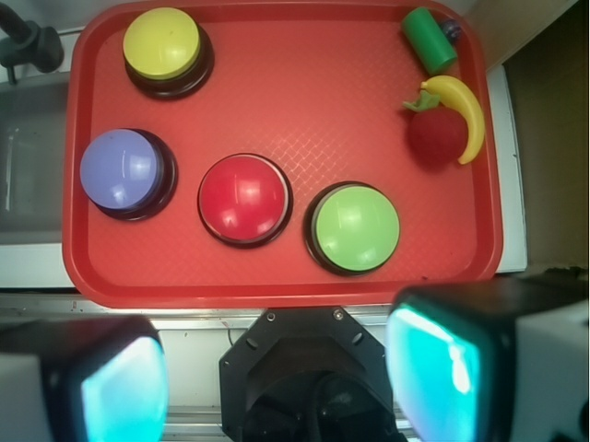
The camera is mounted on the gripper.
Depth-wise, which is further back, the red button near (243,197) or the red tray near (276,102)? Answer in JSON.
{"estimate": "red tray"}
What's the spatial distance between the green button near (354,228) and the green cylinder near (428,40)? (in inches) No need to be exact. Answer in JSON.
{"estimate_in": 8}
Give the depth of the toy banana near (466,111) relative to the camera. (in inches) No need to be exact. Answer in JSON.
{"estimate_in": 10}
Estimate the real-world distance between the red toy fruit near (436,137) and the yellow button near (163,41). (in inches) No need to be exact. Answer in JSON.
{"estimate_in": 10}
The toy banana near (466,111) is how far from the purple button near (120,170)? (in inches) No need to be exact. Answer in JSON.
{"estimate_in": 12}
Depth estimate for the purple button near (120,170), please. (in inches) No need to be exact. Answer in JSON.
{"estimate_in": 10}
From the camera's point of view, is the yellow button near (163,41) more than 20 in away? Answer in JSON.
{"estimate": false}
